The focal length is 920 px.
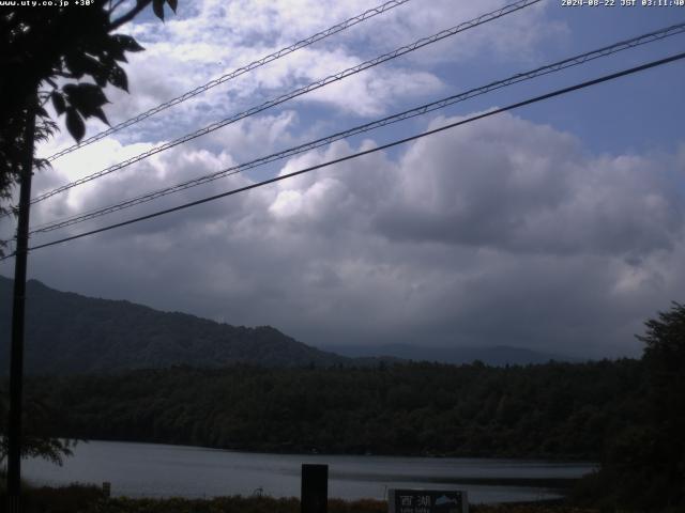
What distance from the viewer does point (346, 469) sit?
6406 centimetres

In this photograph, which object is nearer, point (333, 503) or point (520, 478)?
point (333, 503)

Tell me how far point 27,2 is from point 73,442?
22503 mm

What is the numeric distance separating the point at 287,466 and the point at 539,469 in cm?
2082

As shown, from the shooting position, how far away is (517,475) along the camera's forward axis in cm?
6544

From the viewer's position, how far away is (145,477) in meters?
50.1

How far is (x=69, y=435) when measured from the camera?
27.2 m

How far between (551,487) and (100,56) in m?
52.3

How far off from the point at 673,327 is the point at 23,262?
27566mm

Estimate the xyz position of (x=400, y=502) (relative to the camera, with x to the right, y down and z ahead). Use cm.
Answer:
(88, 370, 1376)

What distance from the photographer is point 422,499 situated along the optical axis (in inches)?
542

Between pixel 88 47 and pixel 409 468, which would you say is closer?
pixel 88 47

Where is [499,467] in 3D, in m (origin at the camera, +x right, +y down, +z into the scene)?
(12.87, 17.35, 75.25)

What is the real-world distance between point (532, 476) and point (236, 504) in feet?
140

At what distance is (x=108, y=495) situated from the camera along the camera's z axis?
26609mm

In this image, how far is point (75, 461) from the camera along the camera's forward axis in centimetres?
6388

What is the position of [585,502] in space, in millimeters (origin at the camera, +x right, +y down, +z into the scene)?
(10277, 10412, 38688)

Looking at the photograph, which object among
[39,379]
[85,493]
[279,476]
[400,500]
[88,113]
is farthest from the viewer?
[39,379]

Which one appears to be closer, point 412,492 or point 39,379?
point 412,492

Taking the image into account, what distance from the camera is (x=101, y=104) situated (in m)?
5.18

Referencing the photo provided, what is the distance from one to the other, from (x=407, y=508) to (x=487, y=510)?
12515 millimetres

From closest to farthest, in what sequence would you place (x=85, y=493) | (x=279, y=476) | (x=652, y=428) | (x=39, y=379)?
(x=85, y=493) → (x=652, y=428) → (x=279, y=476) → (x=39, y=379)

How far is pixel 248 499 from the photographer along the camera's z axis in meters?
27.6
